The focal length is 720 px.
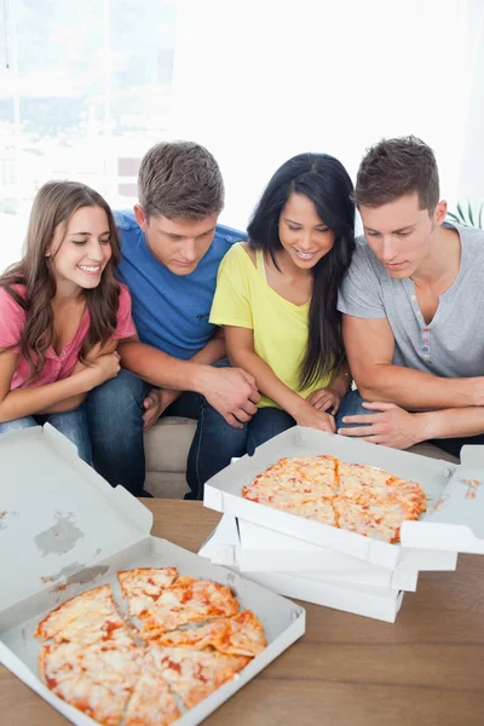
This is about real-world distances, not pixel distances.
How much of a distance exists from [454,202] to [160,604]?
10.8 ft

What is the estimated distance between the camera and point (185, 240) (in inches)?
70.7

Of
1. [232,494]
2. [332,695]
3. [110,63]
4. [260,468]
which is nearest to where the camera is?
[332,695]

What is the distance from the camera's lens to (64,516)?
3.98ft

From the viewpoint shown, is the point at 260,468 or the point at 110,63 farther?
the point at 110,63

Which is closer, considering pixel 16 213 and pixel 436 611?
pixel 436 611

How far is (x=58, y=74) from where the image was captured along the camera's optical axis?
12.5 feet

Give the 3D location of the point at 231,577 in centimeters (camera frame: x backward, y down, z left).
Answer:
(-109, 33, 2)

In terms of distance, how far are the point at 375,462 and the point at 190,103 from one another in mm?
2852

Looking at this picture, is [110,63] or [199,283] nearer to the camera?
[199,283]

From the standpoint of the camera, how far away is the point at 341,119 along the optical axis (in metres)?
3.74

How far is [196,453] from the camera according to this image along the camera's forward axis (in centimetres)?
198

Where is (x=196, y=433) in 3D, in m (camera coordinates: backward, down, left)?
(-2.00, 0.20, 0.13)

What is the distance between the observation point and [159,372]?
1.95 m

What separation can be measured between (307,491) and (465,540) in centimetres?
34

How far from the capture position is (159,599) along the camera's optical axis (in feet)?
3.46

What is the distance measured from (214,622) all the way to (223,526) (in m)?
0.17

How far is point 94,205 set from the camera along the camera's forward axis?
5.79 ft

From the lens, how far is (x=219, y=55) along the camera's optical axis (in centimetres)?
362

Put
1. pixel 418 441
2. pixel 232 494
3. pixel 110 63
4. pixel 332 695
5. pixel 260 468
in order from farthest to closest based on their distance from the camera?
pixel 110 63 → pixel 418 441 → pixel 260 468 → pixel 232 494 → pixel 332 695

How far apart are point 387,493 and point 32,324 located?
3.20ft

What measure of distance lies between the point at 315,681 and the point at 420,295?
1.17 m

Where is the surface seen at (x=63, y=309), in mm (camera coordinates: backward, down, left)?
(-1870, -140, 465)
